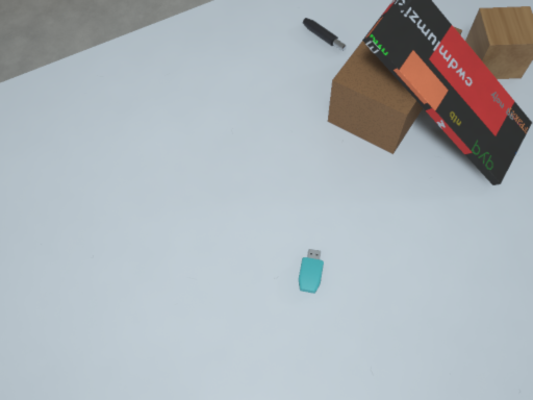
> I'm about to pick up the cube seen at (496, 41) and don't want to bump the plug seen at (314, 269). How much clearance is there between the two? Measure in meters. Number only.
0.184
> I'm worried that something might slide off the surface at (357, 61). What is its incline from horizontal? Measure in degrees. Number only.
0
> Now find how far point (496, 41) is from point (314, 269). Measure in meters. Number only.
0.205
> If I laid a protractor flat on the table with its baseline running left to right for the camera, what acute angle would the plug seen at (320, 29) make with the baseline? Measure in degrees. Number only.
46
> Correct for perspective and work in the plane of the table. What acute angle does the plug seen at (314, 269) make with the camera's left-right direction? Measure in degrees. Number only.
78
